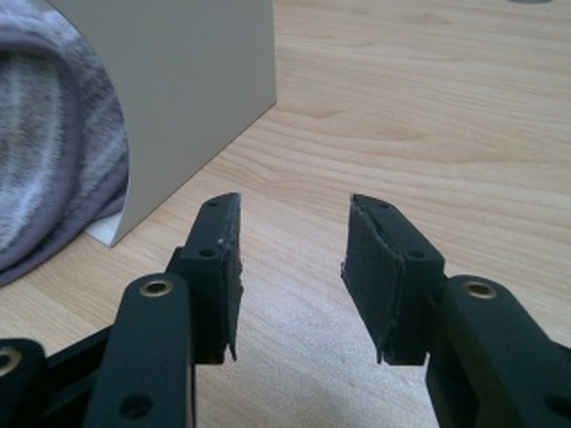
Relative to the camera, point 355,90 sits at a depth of 254 millimetres.
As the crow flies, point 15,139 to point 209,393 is 122 millimetres.
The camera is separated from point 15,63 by 139 millimetres.
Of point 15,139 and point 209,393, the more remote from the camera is point 15,139.
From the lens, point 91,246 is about 168 millimetres away.
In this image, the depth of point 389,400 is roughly 125 millimetres.
